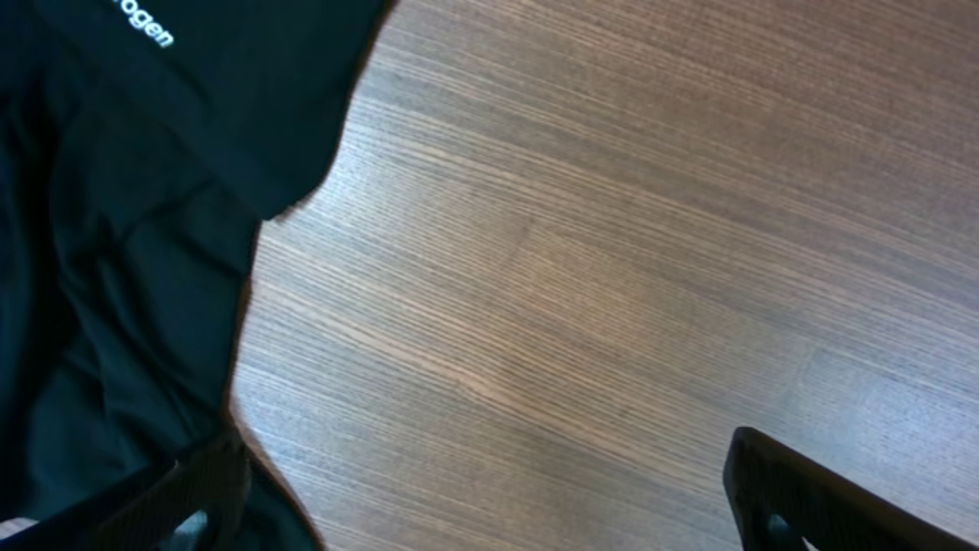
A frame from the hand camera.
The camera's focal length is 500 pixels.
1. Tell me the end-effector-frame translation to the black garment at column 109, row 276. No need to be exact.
left: 19 centimeters, down: 4 centimeters and forward: 15 centimeters
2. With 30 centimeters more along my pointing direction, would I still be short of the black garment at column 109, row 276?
no
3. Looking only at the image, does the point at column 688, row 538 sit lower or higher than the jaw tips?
lower
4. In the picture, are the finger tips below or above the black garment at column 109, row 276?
below
